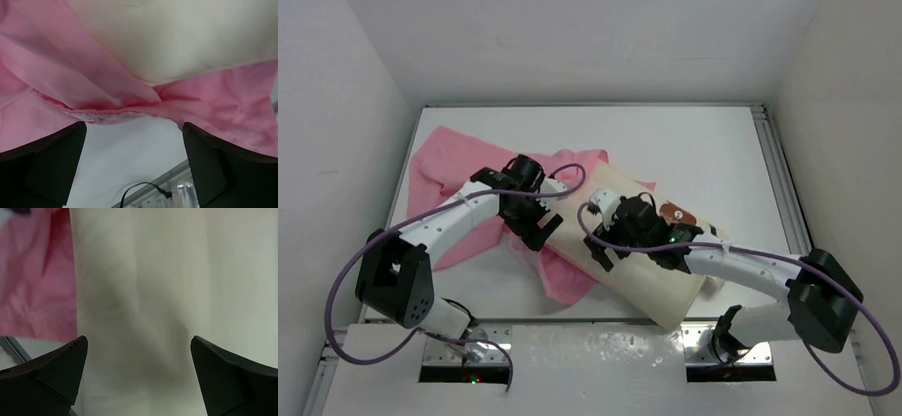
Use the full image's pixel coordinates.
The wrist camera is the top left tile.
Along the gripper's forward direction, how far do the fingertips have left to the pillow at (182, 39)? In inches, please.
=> 3.4 inches
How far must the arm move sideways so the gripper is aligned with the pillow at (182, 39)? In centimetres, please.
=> Right by 5.1 centimetres
